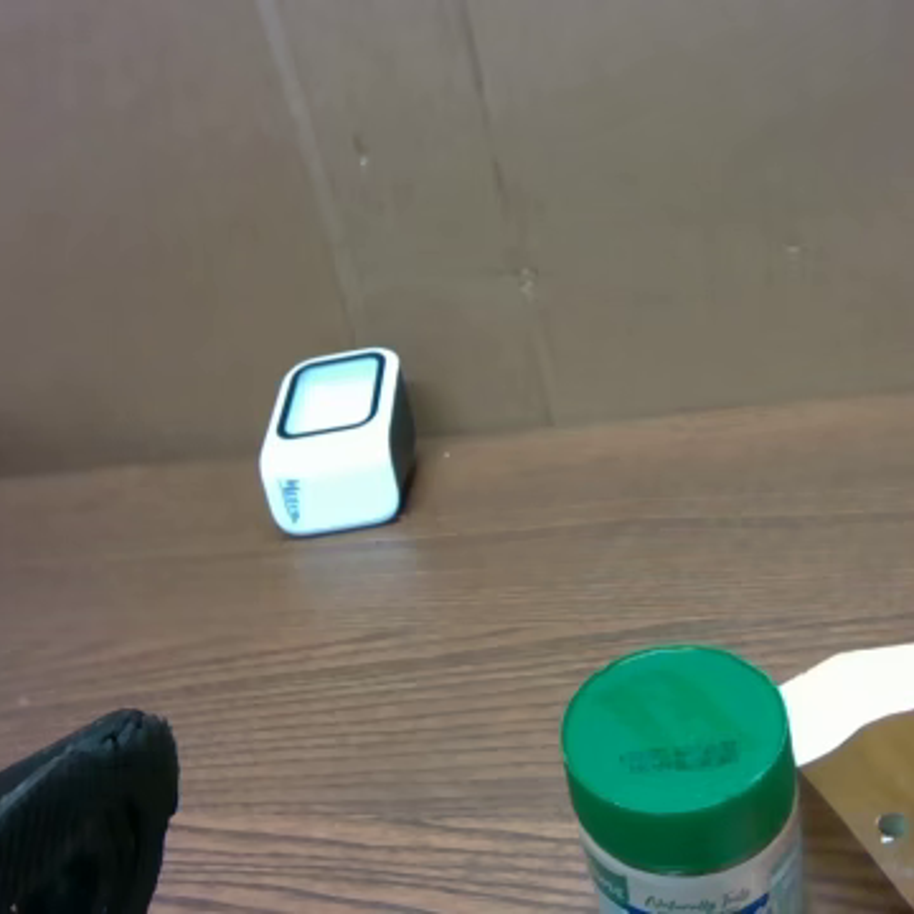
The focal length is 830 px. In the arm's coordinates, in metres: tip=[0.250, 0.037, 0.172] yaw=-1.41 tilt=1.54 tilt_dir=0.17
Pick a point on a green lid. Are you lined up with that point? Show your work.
Green lid: at (684, 783)
Where the gripper would land if lowered straight down: below the picture
Offset right in the picture: about 0.012 m
Offset up in the picture: about 0.084 m
Picture right, in the arm's axes = (cos(yaw), sin(yaw)) = (cos(-1.41), sin(-1.41)) = (0.160, -0.987)
Picture up, in the arm's axes = (-sin(yaw), cos(yaw)) = (0.987, 0.160)
Move = offset right * picture right + offset up * picture up = 0.012 * (0.160, -0.987) + 0.084 * (0.987, 0.160) = (0.085, 0.002) m
Goal = tip + move = (0.250, 0.037) + (0.085, 0.002) = (0.335, 0.039) m
Distance to move = sqrt(0.085^2 + 0.002^2) = 0.085 m
Lined up (within 0.02 m)? 0.085 >= 0.02, so no
